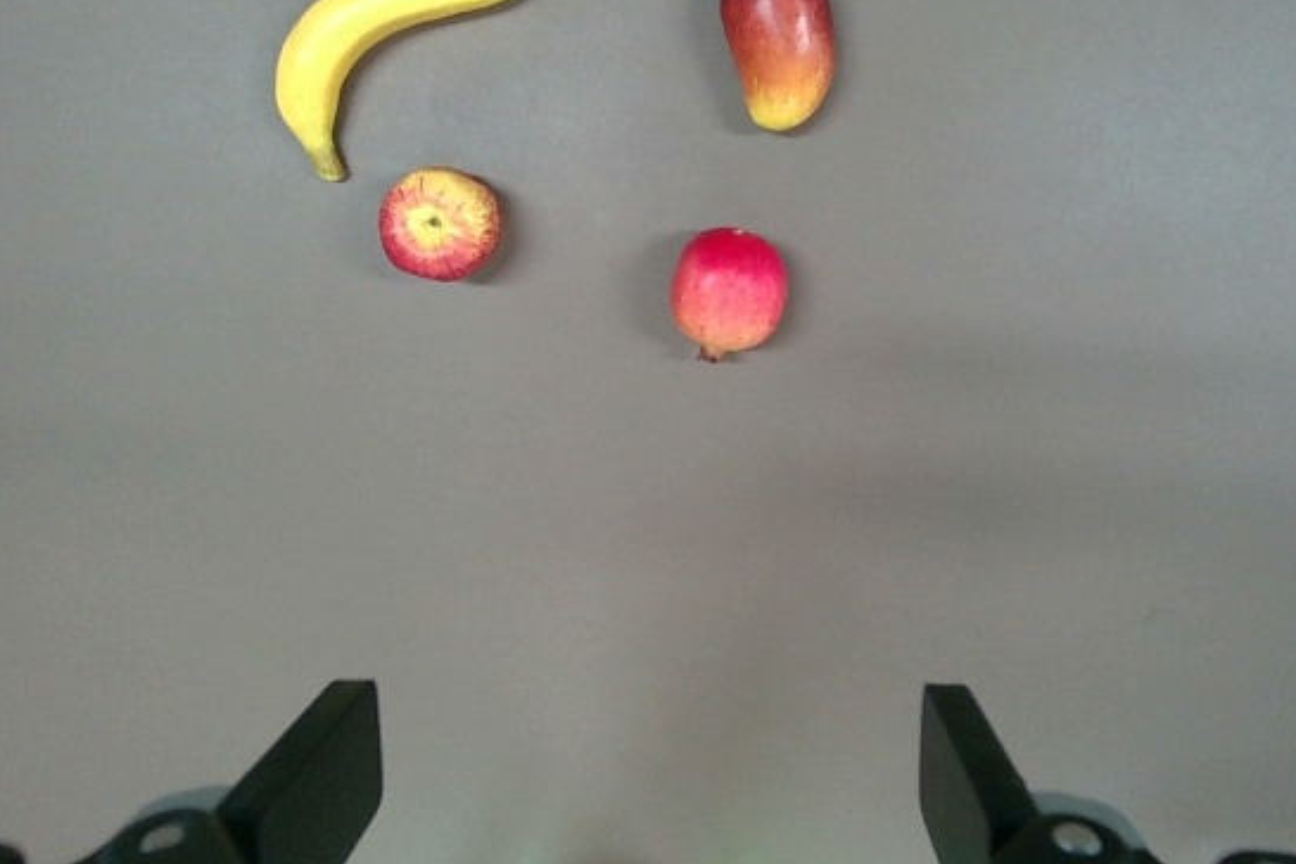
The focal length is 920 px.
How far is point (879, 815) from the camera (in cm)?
71.5
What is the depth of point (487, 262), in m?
0.63
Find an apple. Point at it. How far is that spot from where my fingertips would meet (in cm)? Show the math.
Where the fingertips would meet: pixel (650, 730), depth ≈ 16.4 cm
Apple: pixel (440, 217), depth ≈ 56.4 cm
Forward = object depth − fingertip depth = 56.4 − 16.4 = 40.0 cm
Right of the fingertips ≈ -15.4 cm
Down from the fingertips ≈ -16.4 cm
Total distance = √(forward² + right² + down²) = √(40.0² + (-15.4)² + (-16.4)²) = 45.9 cm
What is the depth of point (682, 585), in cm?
67.8
